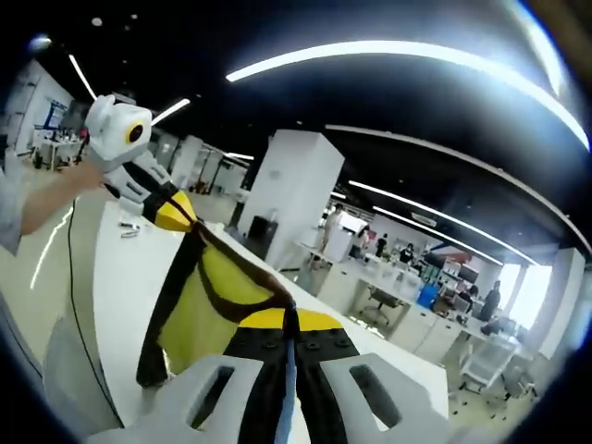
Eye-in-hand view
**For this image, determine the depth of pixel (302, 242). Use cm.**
about 297.8cm

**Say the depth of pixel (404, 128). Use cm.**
about 211.3cm

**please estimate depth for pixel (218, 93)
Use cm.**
about 288.0cm

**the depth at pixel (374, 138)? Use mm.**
about 2694mm

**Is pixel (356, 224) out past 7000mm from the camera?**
no

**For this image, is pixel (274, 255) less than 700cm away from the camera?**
yes

